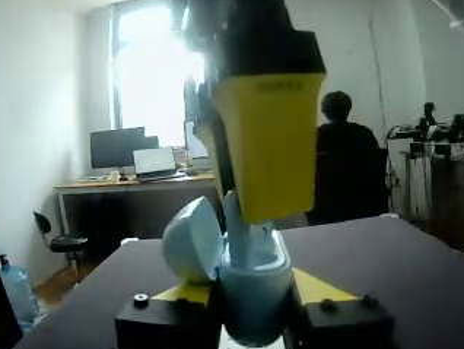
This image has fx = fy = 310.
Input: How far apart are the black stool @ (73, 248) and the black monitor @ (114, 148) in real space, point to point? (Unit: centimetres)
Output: About 114.0 cm.
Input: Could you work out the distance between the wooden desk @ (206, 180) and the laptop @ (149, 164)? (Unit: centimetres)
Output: It's about 52.5 cm.
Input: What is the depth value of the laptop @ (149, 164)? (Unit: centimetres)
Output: The laptop @ (149, 164) sits about 228.0 cm away.
